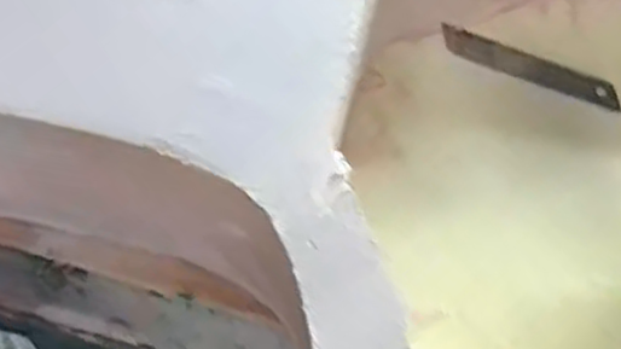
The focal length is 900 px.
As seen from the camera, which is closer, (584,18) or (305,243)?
(305,243)

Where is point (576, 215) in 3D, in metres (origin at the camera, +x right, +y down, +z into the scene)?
(0.133, 0.020, 0.448)

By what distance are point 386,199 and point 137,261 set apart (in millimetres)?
141

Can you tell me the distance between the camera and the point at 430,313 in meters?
0.43

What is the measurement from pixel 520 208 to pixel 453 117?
0.06 metres

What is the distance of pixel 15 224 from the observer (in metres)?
0.49

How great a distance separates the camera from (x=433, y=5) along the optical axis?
49.5 cm

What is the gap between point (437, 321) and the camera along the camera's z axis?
430 millimetres

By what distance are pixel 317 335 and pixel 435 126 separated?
17.0cm

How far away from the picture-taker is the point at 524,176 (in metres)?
0.46

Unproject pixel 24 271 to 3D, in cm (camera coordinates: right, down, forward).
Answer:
(-15.7, 5.3, 49.3)

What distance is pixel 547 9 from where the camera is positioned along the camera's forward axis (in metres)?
0.50

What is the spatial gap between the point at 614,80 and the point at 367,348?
0.767 ft

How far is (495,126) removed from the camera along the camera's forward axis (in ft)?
1.55

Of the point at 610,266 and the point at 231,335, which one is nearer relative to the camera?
the point at 610,266

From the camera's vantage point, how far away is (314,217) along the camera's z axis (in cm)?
35.6

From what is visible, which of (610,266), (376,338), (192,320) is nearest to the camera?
(376,338)

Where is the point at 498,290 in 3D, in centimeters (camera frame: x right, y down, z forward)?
(9.1, 5.6, 43.5)

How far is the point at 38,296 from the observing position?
48.9cm

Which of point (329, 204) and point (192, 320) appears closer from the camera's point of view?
point (329, 204)

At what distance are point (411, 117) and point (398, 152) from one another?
0.85 inches

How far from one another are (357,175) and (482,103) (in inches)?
3.21

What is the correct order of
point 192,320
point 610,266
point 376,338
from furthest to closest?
point 192,320, point 610,266, point 376,338
